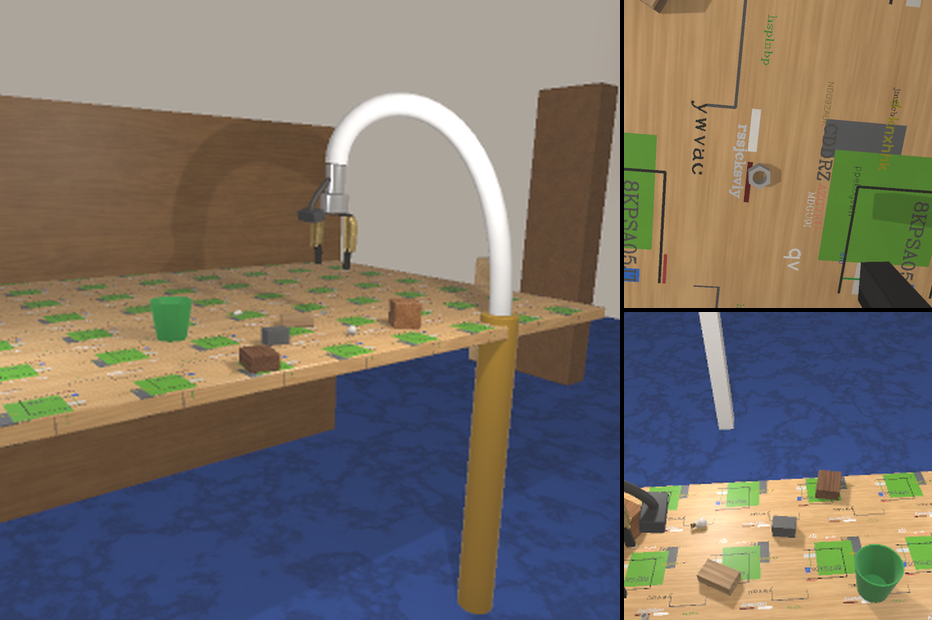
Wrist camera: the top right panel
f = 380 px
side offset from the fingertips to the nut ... Right by 2.4 cm.
